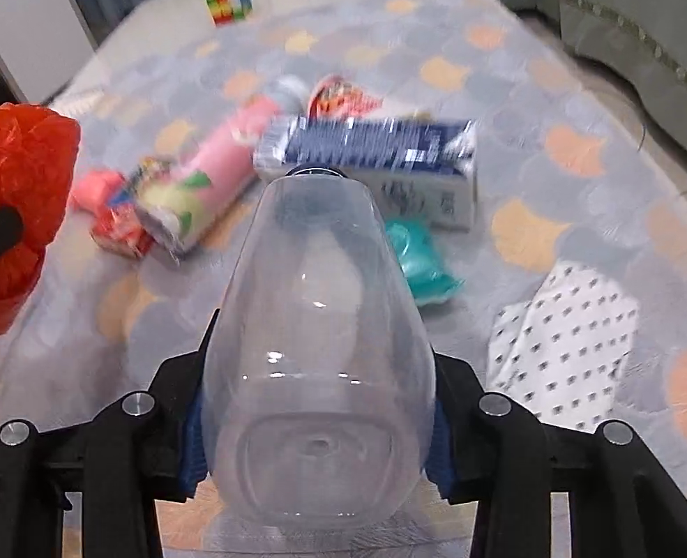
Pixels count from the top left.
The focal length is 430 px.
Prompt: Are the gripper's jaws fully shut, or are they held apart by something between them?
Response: Held apart, around an object

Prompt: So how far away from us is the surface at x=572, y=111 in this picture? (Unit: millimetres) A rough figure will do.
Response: 294 mm.

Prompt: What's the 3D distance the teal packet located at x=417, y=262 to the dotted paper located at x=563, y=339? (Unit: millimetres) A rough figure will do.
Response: 83 mm.

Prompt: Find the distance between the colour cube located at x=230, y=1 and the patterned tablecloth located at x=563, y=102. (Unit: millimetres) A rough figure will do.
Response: 529 mm.

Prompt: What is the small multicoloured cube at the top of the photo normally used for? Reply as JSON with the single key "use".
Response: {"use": "solving as a puzzle"}

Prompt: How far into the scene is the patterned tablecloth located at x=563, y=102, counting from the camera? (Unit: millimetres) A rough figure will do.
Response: 303 mm.

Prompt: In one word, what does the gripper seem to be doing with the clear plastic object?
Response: Grasping

